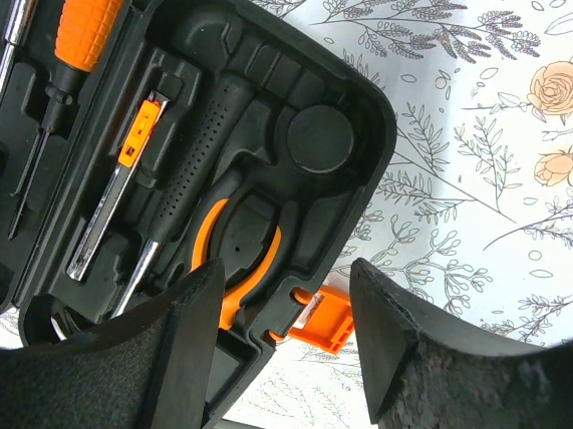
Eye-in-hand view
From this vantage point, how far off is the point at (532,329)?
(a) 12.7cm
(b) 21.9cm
b
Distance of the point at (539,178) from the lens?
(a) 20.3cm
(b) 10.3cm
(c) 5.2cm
a
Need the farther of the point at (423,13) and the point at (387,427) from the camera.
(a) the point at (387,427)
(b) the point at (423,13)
b
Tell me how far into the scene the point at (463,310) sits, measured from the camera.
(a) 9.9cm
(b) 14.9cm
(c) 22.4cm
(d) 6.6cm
c
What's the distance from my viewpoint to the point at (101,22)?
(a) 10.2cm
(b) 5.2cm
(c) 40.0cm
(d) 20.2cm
d
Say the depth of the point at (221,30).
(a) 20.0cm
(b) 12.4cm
a
